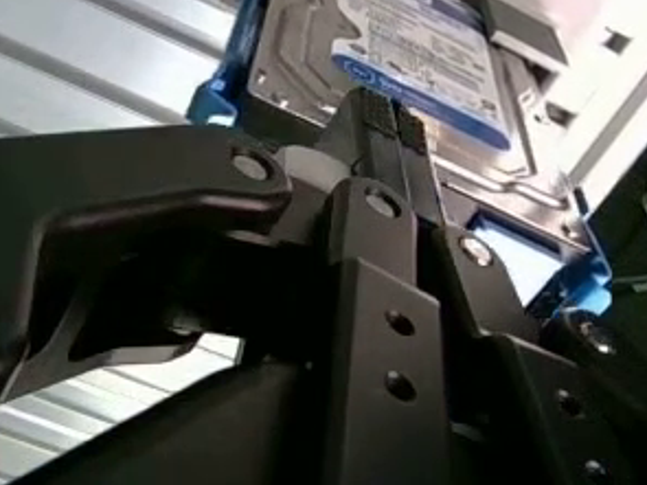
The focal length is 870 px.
Between pixel (373, 128) and pixel (150, 75), which is further from where the shot was taken?
pixel (150, 75)

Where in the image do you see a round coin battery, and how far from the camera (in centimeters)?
can't see any round coin battery

From the camera's point of view, is the disk at pixel (402, 51) more than 18 centimeters away? Return a boolean.
true

